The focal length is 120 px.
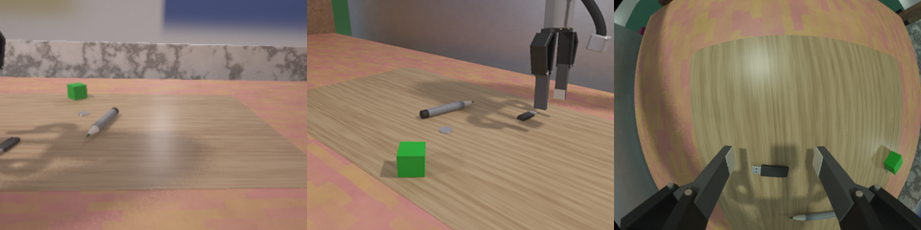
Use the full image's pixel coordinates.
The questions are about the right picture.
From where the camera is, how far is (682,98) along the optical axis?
14.5cm

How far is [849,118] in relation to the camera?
14.3 cm

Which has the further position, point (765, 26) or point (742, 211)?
point (742, 211)

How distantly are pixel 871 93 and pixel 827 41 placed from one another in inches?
4.34

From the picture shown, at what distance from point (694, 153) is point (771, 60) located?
175 mm

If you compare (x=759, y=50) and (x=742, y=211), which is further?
(x=742, y=211)

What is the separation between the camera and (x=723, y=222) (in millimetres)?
172

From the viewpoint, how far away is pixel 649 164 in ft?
0.535

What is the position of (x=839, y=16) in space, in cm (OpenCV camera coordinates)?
(12.2, -17.1, 12.5)

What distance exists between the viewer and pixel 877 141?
0.146 metres

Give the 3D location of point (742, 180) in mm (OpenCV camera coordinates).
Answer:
(-39, 98, 156)

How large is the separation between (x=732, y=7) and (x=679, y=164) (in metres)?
0.282

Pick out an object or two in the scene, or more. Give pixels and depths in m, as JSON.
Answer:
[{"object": "marker", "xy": [815, 216], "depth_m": 0.150}, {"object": "USB stick", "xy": [770, 170], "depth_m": 0.145}, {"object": "cube", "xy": [893, 162], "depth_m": 0.125}]

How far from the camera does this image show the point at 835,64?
0.136 m

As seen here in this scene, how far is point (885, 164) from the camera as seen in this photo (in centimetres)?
14.3

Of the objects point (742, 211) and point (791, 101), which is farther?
point (742, 211)

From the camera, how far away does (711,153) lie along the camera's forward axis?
0.499 feet

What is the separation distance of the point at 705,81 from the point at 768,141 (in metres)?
0.118
